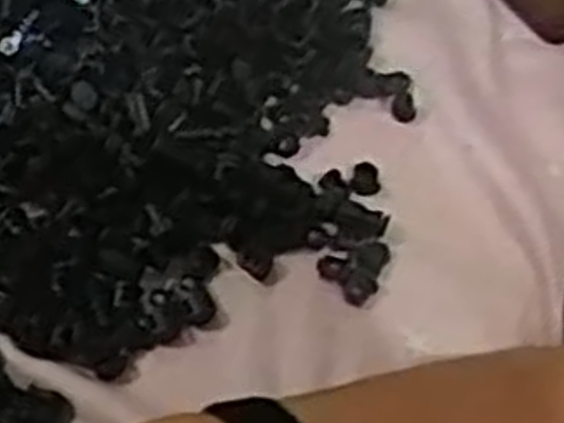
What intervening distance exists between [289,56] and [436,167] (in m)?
0.08

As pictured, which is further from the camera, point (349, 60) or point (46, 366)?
point (349, 60)

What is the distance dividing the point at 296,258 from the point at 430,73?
114 millimetres

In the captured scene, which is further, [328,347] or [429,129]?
[429,129]

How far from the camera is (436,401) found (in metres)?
0.39

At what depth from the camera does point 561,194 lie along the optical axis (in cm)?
50.5

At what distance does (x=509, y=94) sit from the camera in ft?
1.75

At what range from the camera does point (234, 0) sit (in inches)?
20.46

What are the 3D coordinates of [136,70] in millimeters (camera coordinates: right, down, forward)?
(-62, -60, 489)

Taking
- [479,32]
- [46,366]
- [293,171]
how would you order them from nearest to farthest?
[46,366] → [293,171] → [479,32]

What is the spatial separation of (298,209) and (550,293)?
108 mm

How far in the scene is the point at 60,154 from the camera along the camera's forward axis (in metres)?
0.48

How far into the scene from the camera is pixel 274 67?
0.52m

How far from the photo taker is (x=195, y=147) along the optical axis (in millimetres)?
484

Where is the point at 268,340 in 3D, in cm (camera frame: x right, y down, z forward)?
(-0.5, 5.1, 46.3)

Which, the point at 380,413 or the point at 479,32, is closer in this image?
the point at 380,413

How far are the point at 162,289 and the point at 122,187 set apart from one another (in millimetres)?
47

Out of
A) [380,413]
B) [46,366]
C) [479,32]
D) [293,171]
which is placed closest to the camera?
[380,413]

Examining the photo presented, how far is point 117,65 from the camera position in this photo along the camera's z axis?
1.609 ft

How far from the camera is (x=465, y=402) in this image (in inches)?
15.22

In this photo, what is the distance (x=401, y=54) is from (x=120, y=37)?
0.429 ft

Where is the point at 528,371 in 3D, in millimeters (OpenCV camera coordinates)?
(84, 54, 404)

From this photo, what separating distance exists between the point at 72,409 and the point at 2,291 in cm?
5.6
